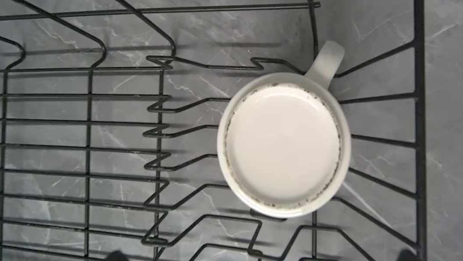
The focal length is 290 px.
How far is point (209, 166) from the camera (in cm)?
29.0
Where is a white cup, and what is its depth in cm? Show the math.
Position in the image: (284, 140)
Endpoints: (217, 136), (348, 126)
Size in the image = √((348 − 217)² + (136 − 126)²) = 131 px
Actual size ≈ 7.7 cm
Depth = focal length × actual size ÷ size in the image = 290 × 7.7 ÷ 131 = 17.0 cm
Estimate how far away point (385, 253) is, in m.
0.263
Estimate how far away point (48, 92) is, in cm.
33.0
